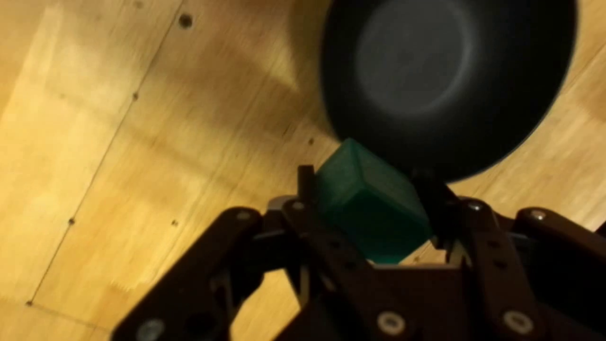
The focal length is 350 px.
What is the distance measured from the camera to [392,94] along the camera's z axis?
0.944 feet

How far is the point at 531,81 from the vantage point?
26.1 cm

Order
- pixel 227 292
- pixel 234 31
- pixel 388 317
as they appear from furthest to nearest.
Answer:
pixel 234 31, pixel 227 292, pixel 388 317

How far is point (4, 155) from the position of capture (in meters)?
0.276

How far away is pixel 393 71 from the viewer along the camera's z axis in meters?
0.282

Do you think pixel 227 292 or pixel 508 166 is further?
pixel 508 166

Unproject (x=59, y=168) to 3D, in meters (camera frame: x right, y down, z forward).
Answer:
(-0.201, -0.003, 0.284)

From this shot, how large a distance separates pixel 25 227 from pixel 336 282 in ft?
1.082

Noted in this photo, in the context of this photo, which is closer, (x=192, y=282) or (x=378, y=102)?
(x=192, y=282)

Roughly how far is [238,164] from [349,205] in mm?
190

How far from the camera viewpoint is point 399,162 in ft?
0.920

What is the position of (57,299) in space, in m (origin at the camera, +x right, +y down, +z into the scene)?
(-0.229, 0.118, 0.323)

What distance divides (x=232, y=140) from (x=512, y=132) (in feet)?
0.727

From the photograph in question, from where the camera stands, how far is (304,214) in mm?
119

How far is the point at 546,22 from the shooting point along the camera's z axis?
0.801 ft

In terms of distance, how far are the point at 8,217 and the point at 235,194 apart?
0.624 ft

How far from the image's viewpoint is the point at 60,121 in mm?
272

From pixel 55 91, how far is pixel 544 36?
36.3 centimetres

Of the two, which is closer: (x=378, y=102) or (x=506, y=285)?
(x=506, y=285)

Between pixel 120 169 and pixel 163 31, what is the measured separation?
0.118 metres

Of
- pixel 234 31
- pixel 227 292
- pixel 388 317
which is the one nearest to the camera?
pixel 388 317

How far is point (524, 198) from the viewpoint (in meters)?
0.338

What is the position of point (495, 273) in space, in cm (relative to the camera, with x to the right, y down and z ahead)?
(4.6, 2.4, 8.3)
